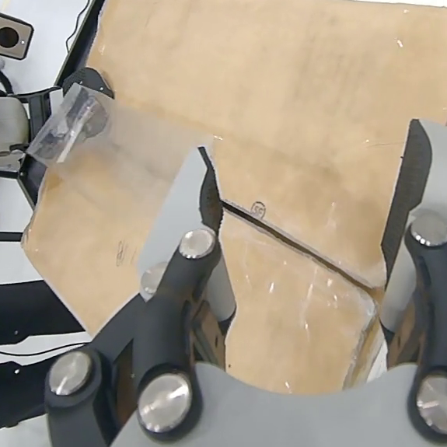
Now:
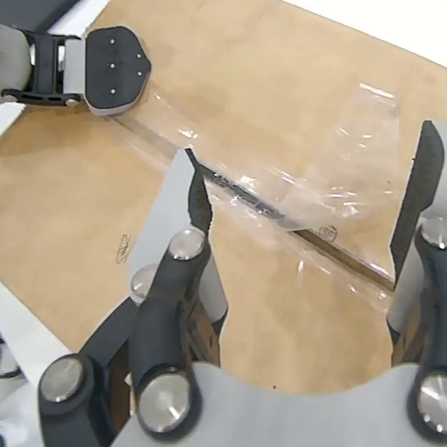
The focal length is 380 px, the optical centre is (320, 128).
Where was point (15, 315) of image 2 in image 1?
hidden
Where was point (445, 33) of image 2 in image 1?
out of view
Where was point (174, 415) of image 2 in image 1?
on the gripper
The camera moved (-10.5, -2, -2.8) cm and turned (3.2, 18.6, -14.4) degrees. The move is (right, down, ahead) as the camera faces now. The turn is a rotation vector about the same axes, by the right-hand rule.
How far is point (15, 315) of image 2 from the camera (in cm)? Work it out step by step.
Match in image 1: hidden, so can't triangulate
Depth by eye ≈ 36.6 cm
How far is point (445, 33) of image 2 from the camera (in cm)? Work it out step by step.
Match in image 1: out of view, so can't triangulate
Depth by eye ≈ 41.4 cm
